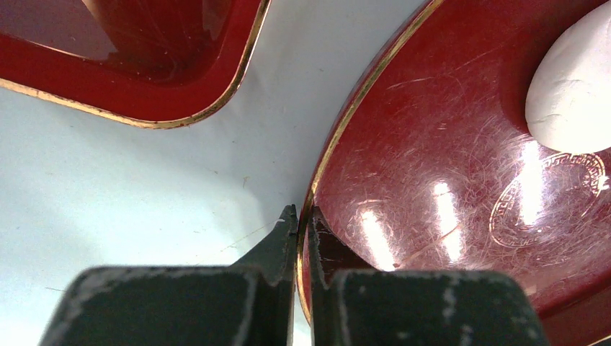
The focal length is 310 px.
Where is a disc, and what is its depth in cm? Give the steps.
Pixel: (573, 101)
Edge pixels: (567, 28), (567, 152)
Size in the image = 152 − 28 = 124 px
True size ≈ 5.5 cm
Depth = focal length × true size / size in the image = 310 × 5.5 / 124 = 13.8 cm
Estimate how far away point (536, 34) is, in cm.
12.8
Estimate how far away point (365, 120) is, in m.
0.13
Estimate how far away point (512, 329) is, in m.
0.03
